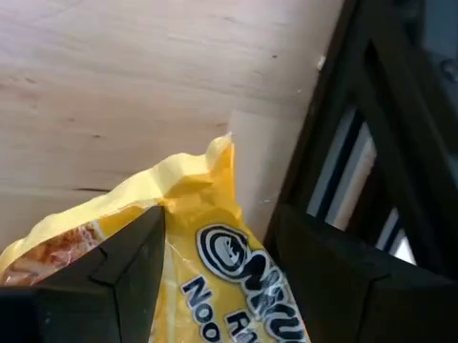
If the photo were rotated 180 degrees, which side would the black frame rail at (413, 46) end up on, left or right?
left
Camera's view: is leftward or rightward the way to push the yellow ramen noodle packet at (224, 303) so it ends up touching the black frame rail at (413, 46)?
rightward
